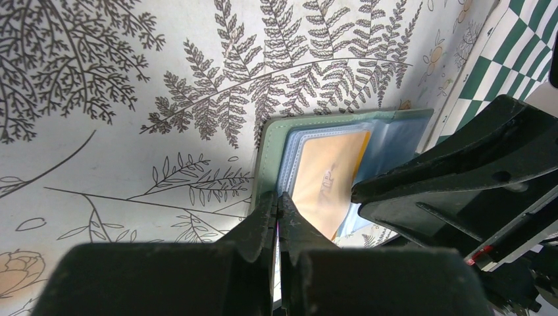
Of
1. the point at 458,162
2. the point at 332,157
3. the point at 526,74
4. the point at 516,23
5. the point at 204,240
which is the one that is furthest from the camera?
the point at 526,74

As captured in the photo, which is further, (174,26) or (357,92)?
(357,92)

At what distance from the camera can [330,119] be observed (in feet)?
0.488

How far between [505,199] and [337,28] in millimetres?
141

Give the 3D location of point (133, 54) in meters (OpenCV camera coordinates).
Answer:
(-0.043, -0.031, 0.082)

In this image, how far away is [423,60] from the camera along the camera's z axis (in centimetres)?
18.5

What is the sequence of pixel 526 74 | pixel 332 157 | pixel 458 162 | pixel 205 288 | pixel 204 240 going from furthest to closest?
pixel 526 74, pixel 458 162, pixel 332 157, pixel 204 240, pixel 205 288

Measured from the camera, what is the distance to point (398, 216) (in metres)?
0.175

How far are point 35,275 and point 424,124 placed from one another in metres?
0.233

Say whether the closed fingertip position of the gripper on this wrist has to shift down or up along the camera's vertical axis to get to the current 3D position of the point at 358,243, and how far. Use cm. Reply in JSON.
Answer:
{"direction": "down", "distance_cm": 5.9}

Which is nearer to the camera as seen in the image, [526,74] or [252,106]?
[252,106]

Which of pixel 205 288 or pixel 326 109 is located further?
pixel 326 109

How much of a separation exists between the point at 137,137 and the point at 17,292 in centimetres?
6.6

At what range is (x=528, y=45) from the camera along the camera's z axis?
30.1 cm

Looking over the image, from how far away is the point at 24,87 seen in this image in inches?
2.79

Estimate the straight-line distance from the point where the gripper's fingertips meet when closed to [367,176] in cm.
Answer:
7.6

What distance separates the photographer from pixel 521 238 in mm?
170

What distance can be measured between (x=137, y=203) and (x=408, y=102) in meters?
0.182

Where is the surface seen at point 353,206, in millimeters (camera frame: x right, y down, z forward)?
(52, 32, 199)

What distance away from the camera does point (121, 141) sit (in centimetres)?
9.2

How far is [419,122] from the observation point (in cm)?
20.5

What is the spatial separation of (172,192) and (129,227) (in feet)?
0.067

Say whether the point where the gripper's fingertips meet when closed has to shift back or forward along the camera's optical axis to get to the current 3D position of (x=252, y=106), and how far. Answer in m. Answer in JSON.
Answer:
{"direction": "back", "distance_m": 0.031}

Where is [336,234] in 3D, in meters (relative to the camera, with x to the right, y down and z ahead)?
(0.040, 0.053, 0.204)

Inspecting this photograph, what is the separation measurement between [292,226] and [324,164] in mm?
71

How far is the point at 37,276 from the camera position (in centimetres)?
9.6

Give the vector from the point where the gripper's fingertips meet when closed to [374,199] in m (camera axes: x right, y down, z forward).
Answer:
(0.058, 0.004, 0.019)
